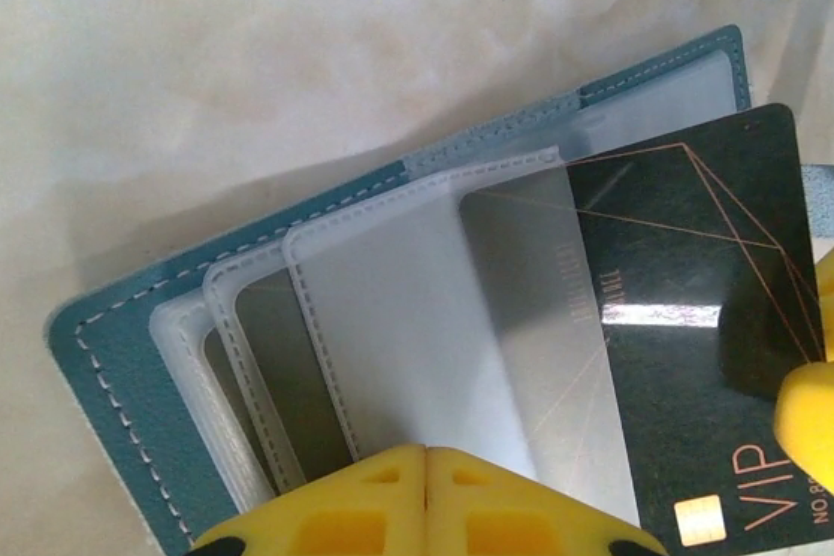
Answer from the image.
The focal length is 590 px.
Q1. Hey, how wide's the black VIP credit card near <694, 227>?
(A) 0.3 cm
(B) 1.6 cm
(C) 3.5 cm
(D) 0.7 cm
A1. C

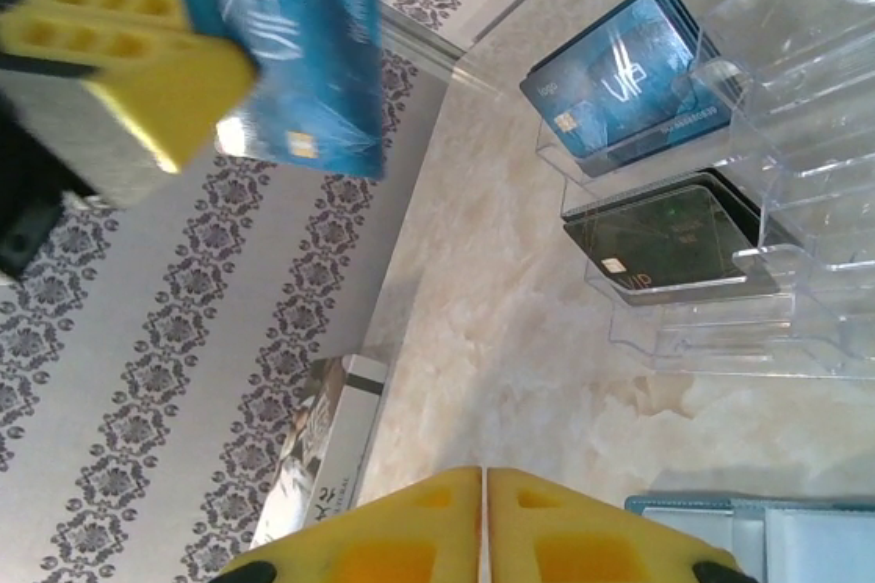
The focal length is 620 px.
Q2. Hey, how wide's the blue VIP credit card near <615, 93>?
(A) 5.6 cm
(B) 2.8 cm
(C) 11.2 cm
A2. A

